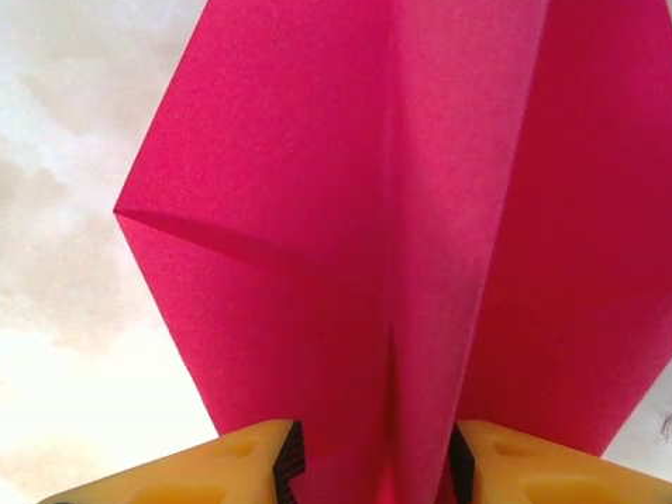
(1) What is the depth value of the magenta-pink paper plane @ (x=428, y=175)?
Solution: Measured from the camera, the magenta-pink paper plane @ (x=428, y=175) is 96mm away.
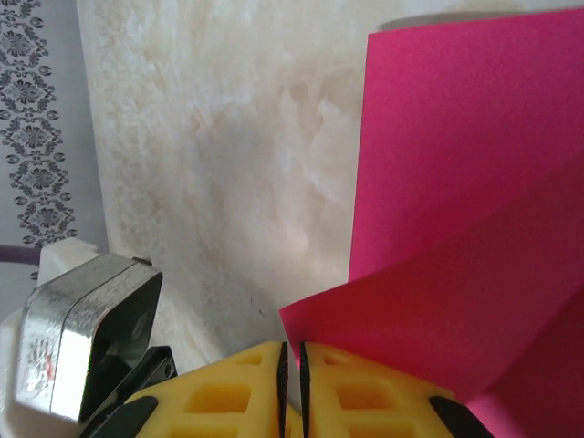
(2) What is the depth value of the paper @ (x=456, y=182)?
Solution: Measured from the camera, the paper @ (x=456, y=182) is 78mm away.
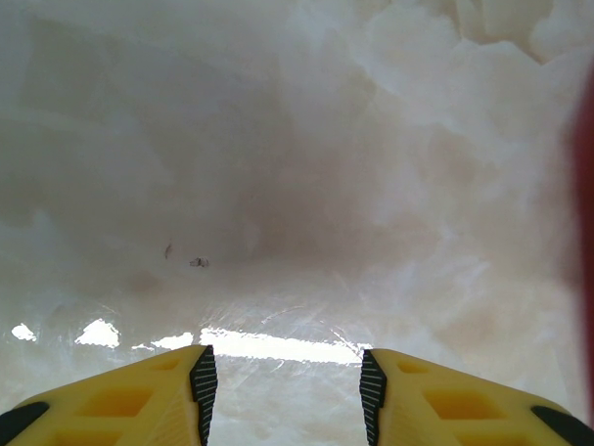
(3) What is the depth value of the surface at (x=257, y=26)?
Solution: Measured from the camera, the surface at (x=257, y=26) is 108mm away.
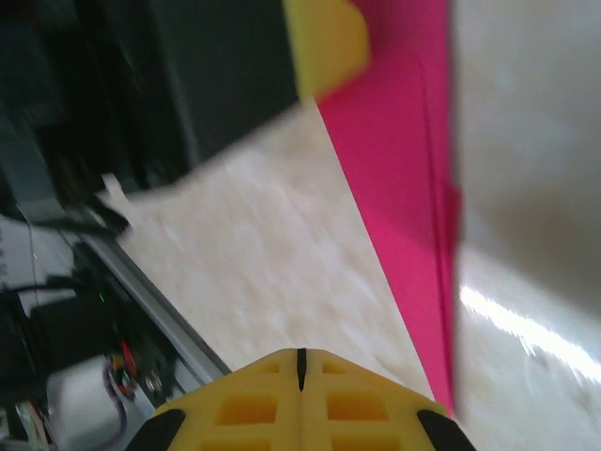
(4) What is the depth value of the paper @ (x=408, y=188)?
Solution: Measured from the camera, the paper @ (x=408, y=188) is 136mm away.
